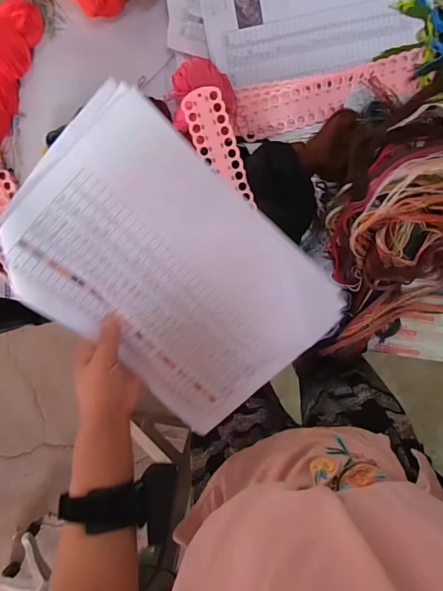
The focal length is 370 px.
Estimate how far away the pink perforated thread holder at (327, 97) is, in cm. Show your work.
Endpoints: (236, 116), (411, 78)
True size ≈ 27.0 cm
Size in pixels = sqrt((411 - 236)^2 + (116 - 78)^2) = 179 px
Distance from the camera = focal length * true size / size in pixels = 370 * 27.0 / 179 = 55.8 cm
